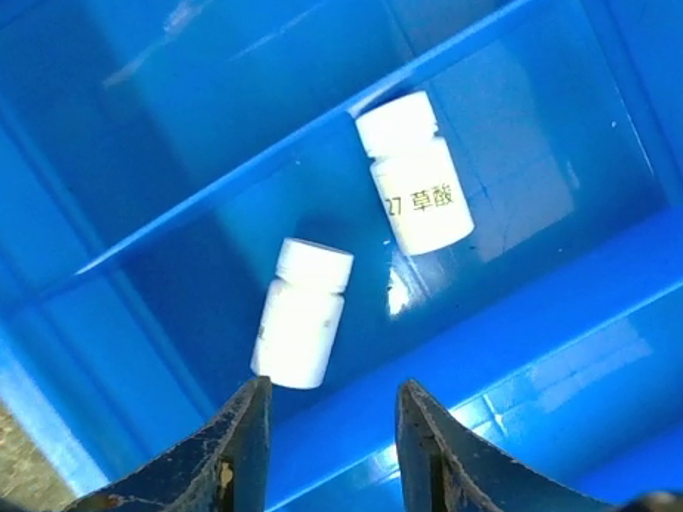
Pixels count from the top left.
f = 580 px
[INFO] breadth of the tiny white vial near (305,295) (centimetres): 2.5
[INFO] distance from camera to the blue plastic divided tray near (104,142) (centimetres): 19.1
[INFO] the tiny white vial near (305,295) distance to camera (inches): 7.3
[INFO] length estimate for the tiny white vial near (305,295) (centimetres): 4.7
